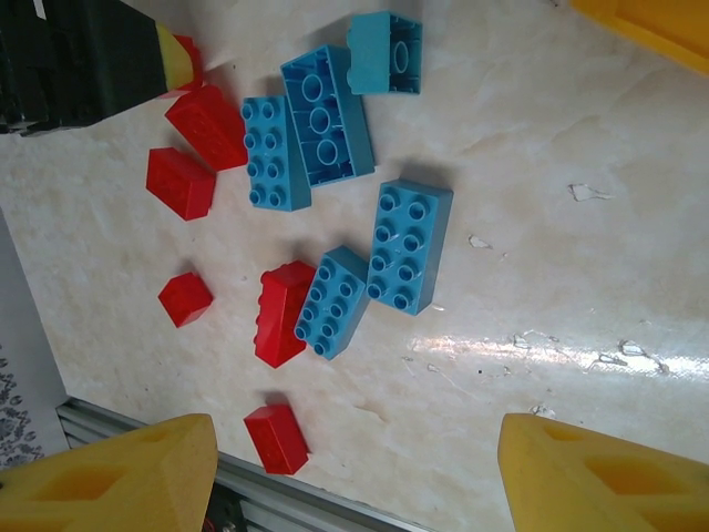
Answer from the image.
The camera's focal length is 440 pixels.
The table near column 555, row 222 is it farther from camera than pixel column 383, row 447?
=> No.
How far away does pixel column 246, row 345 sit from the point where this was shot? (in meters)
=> 0.345
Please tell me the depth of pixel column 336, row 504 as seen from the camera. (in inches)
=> 13.7
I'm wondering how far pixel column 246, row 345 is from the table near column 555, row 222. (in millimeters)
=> 246
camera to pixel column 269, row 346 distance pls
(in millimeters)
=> 280
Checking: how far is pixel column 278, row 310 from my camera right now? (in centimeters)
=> 26.5
